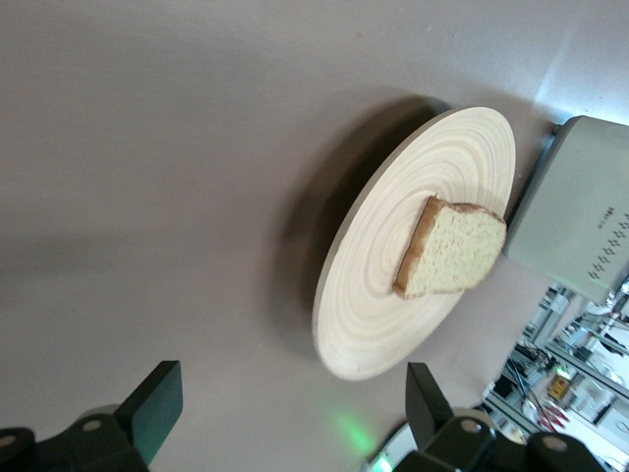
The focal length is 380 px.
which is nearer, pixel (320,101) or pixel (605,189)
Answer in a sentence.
Comparing pixel (320,101) with pixel (605,189), the nearer to the camera is pixel (320,101).
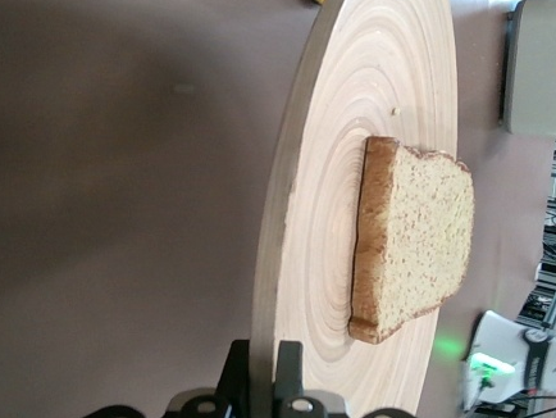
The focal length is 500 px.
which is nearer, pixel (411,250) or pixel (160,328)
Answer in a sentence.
Comparing pixel (411,250) with pixel (160,328), the nearer to the camera is pixel (411,250).
